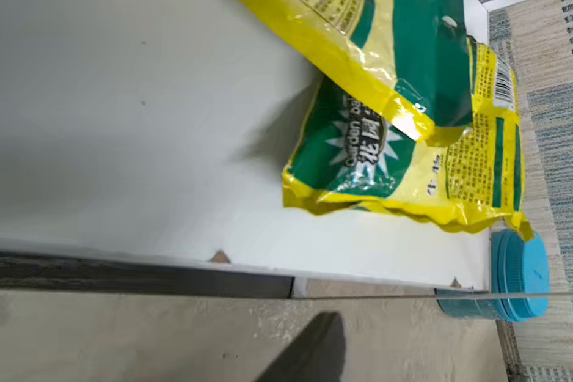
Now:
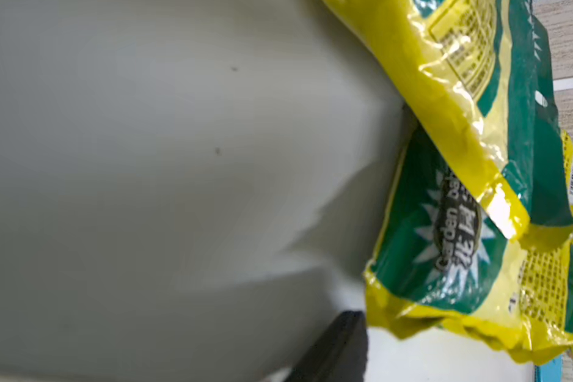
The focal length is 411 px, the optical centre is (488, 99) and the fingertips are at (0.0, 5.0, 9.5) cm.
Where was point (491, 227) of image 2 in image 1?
[396, 132]
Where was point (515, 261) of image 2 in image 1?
[427, 156]
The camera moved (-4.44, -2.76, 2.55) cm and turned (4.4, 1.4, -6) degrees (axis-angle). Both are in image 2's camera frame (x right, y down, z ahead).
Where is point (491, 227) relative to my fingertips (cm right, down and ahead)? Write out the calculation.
In image 1: (396, 132)
Lens distortion: small
With the camera's turn undone = (396, 132) rotated by (-4.4, -1.4, 6) degrees = (380, 154)
Shift in x = 380 - 491 = -111 px
Pixels from centre = 380 - 488 = -108 px
Depth = (focal length * move right - pixels from centre * move ahead) / shift = (411 * (-4.44) - (-108) * 2.55) / (-111) = (-1824.84 - (-275.4)) / (-111) = -1549.44 / (-111) = 14.0 cm
Right of the camera ≈ 0.1 cm
Down from the camera ≈ 4.1 cm
Offset = (right, down, depth) - fingertips = (0.1, 4.1, 14.0) - (0.0, 5.0, 9.5) = (0.1, -0.9, 4.5) cm
Between the fingers? no
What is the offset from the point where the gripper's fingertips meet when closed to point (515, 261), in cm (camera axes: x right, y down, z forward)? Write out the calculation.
In image 1: (427, 156)
Lens distortion: small
With the camera's turn undone = (427, 156) rotated by (-4.4, -1.4, 6) degrees = (408, 181)
Shift in x = 408 - 515 = -107 px
Pixels from centre = 408 - 488 = -80 px
Depth = (focal length * move right - pixels from centre * move ahead) / shift = (411 * (-4.44) - (-80) * 2.55) / (-107) = (-1824.84 - (-204)) / (-107) = -1620.84 / (-107) = 15.1 cm
Right of the camera ≈ 1.0 cm
Down from the camera ≈ 5.6 cm
Offset = (right, down, depth) - fingertips = (1.0, 5.6, 15.1) - (0.0, 5.0, 9.5) = (1.0, 0.6, 5.6) cm
Between the fingers? no
